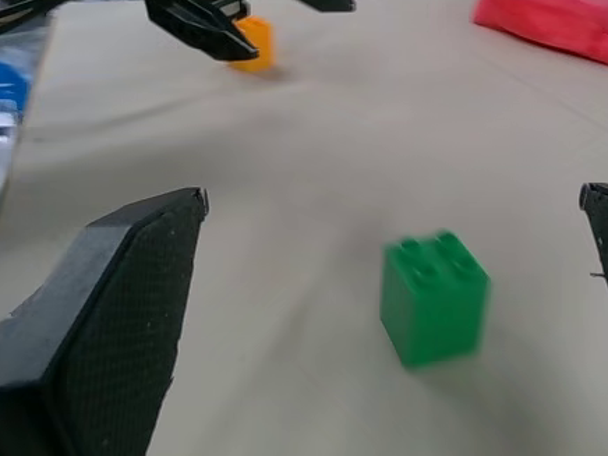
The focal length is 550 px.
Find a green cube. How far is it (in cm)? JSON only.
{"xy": [432, 279], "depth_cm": 19.1}
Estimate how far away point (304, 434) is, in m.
0.178
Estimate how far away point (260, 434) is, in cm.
17.7
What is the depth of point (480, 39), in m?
0.607
